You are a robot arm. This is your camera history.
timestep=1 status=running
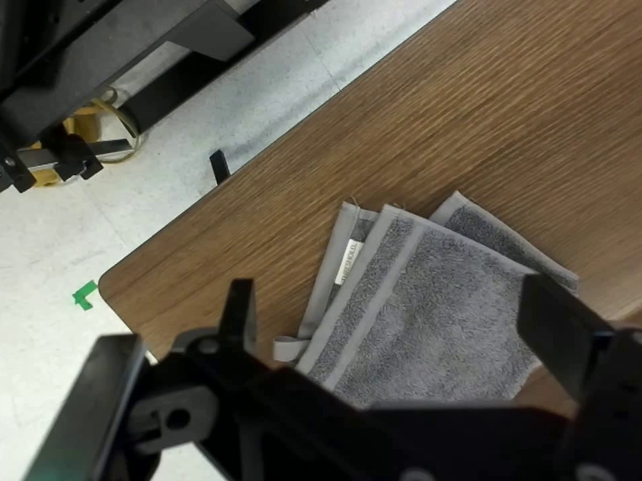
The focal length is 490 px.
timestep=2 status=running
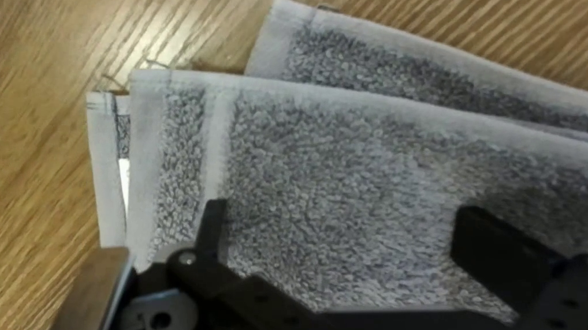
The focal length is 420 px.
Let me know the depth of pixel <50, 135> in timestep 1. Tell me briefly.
About 43.4 centimeters from the camera.
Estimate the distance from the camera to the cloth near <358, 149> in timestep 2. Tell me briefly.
16.4 centimeters or so.
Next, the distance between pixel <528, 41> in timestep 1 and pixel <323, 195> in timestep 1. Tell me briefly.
Roughly 18.5 centimeters.
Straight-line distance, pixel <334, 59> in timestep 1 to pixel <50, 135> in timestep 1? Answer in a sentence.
That's roughly 70.1 centimeters.
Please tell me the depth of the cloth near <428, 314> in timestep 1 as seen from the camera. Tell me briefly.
Around 41.0 centimeters.
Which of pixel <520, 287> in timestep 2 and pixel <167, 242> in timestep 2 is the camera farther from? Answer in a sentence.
That would be pixel <167, 242> in timestep 2.
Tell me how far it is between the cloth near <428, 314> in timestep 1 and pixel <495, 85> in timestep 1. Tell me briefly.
roughly 18.6 centimeters
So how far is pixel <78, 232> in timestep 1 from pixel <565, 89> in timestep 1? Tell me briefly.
Best guess: 106.1 centimeters.
